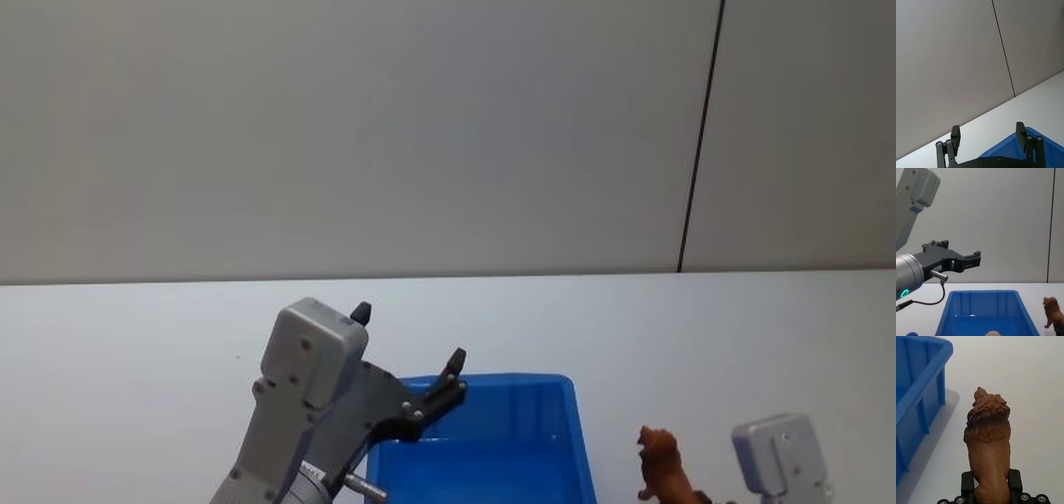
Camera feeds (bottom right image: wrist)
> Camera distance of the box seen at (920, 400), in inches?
8.3 in
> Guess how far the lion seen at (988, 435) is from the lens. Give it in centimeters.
16.7 cm
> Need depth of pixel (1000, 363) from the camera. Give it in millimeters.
356 mm
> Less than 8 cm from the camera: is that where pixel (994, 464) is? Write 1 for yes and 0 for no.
0
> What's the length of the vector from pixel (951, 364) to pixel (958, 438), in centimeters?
13.5 cm
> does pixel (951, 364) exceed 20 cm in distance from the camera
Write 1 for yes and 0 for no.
1
